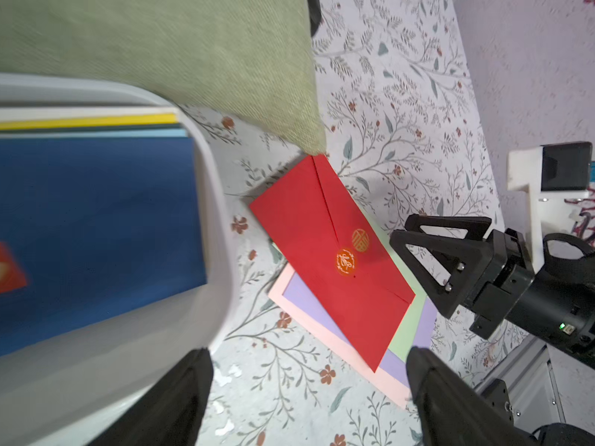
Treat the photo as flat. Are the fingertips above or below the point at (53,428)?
above
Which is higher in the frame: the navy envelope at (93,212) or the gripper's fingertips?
the navy envelope at (93,212)
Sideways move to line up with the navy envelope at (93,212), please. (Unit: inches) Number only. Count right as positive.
-4.7
